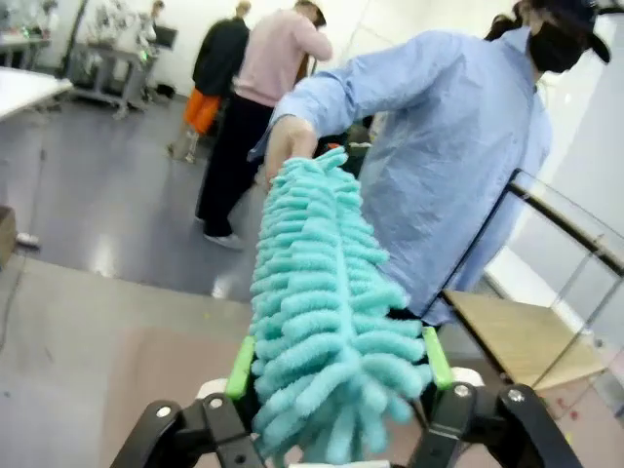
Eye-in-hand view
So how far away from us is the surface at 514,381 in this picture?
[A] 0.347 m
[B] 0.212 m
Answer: A
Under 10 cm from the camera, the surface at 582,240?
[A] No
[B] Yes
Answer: A
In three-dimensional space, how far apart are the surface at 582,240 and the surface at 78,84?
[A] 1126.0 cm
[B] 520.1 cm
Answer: B
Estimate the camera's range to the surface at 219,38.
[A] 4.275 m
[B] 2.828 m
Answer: B
